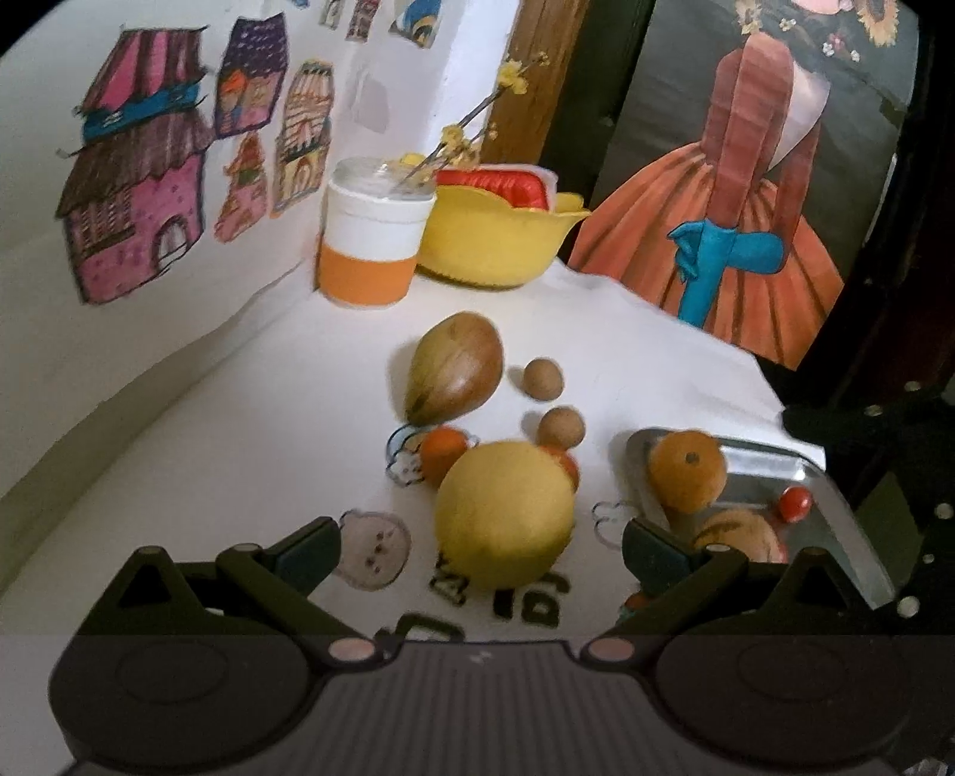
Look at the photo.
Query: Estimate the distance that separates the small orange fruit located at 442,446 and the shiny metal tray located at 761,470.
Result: 9.8 inches
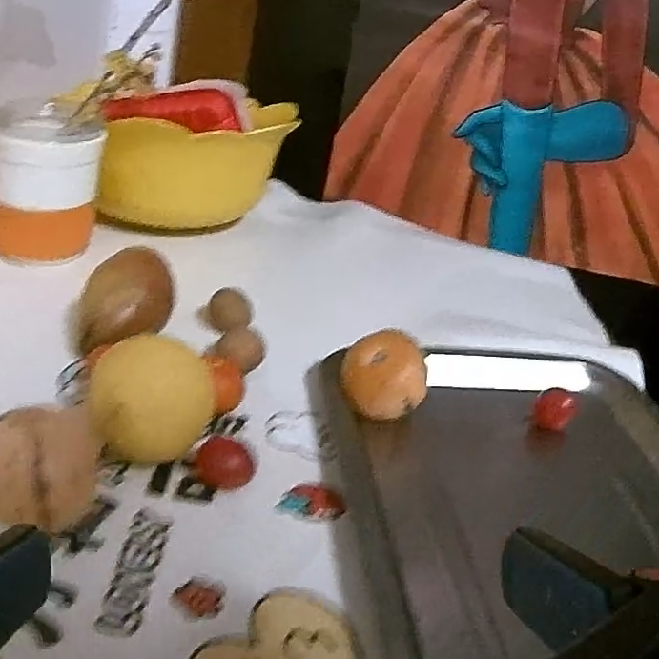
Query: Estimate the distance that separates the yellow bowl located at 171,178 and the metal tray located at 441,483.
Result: 12.8 inches
